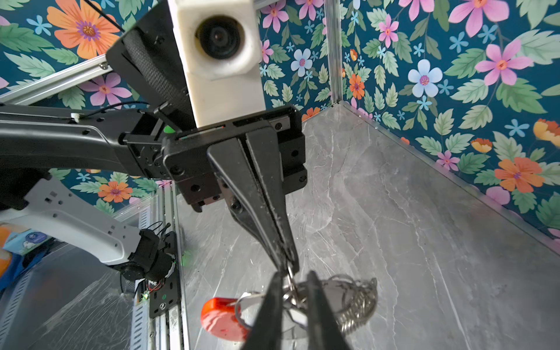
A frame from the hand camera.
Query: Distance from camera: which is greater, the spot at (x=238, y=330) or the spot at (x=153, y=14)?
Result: spot at (x=153, y=14)
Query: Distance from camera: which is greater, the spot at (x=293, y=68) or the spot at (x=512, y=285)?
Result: spot at (x=293, y=68)
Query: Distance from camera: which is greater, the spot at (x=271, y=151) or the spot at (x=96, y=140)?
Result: spot at (x=96, y=140)
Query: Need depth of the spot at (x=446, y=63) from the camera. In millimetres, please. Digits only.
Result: 433
